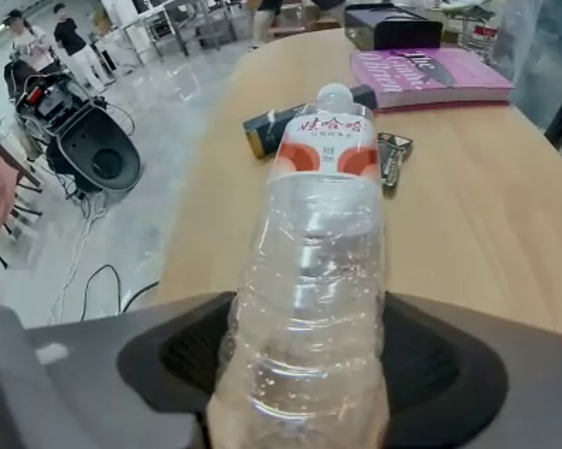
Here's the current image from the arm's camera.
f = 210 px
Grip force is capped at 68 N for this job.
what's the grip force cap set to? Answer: The grip force cap is 68 N.
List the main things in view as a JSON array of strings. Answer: ["clear plastic bottle", "pink book", "black box", "dark cylindrical object", "small metal object", "wooden table", "gripper fingers", "black chair-like object", "cables", "people in background"]
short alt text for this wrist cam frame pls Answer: Gripper at a clear plastic bottle over a wooden table
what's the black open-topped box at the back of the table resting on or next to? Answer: It's right by the pink book, at the book's back edge.
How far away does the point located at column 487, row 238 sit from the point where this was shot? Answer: about 143 mm
